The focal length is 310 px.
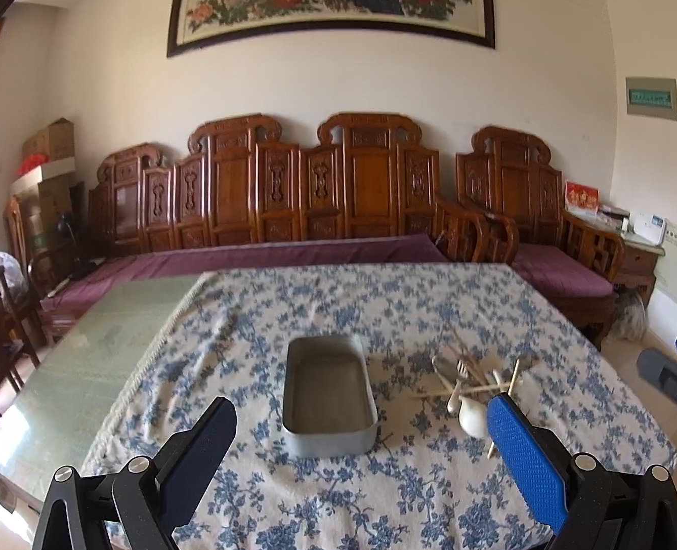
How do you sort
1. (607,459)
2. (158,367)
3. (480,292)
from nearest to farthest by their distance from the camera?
(607,459), (158,367), (480,292)

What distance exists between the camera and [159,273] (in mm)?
1251

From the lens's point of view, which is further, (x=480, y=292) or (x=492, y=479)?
(x=480, y=292)

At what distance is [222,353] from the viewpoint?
56.6cm

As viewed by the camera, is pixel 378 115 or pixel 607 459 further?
pixel 378 115

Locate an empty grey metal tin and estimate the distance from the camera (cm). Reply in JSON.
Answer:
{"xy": [330, 399], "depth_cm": 45.4}

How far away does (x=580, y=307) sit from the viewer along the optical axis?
3.362 feet

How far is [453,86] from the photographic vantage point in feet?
4.53

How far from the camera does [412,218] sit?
1.54 meters

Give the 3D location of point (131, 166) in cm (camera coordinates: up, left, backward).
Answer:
(67.3, 122.4, -146.8)

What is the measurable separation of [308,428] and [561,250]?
1.68m

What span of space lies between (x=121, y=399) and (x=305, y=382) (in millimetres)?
354

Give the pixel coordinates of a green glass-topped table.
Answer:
(94,351)

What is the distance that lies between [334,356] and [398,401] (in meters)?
0.14

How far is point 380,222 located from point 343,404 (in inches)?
47.41

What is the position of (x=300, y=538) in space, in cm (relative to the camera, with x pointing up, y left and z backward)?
(-28.5, 4.9, -25.0)

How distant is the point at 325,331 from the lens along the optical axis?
626 millimetres

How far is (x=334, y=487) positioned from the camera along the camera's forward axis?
0.32m

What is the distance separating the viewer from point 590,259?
3.998ft
